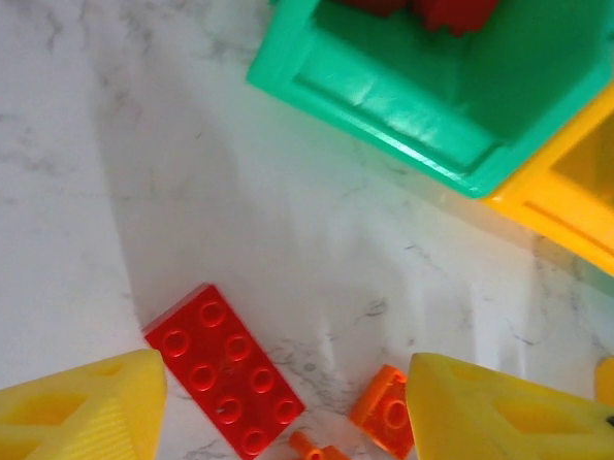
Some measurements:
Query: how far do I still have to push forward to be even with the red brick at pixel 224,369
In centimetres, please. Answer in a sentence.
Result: The forward distance from the fingertips along the gripper's pointing direction to the red brick at pixel 224,369 is 3.7 centimetres.
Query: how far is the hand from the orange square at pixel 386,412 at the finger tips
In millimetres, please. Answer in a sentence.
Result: Distance from the claw tips to the orange square at pixel 386,412 is estimated at 109 millimetres.
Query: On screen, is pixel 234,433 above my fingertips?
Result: No.
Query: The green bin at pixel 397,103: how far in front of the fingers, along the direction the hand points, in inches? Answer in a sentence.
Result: Measured along the approach axis, the fingertips are short of the green bin at pixel 397,103 by 3.8 inches.
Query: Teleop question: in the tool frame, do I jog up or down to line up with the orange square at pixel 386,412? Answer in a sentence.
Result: For pointing at the orange square at pixel 386,412, the required vertical shift in the end effector's frame is down.
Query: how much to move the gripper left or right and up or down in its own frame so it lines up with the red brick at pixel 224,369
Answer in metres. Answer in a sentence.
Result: The alignment correction needed for the red brick at pixel 224,369 in the gripper frame is 0.023 metres to the left and 0.040 metres down.
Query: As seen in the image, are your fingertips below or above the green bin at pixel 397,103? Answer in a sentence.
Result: In the image, the fingertips are below the green bin at pixel 397,103.
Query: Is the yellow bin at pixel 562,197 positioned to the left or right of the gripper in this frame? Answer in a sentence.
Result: The side of the gripper that the yellow bin at pixel 562,197 is on is the right.
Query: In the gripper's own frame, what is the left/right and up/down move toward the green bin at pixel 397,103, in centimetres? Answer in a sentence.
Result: To line the gripper up with the green bin at pixel 397,103 in its own frame, it should move 4.2 centimetres to the right and 4.4 centimetres up.
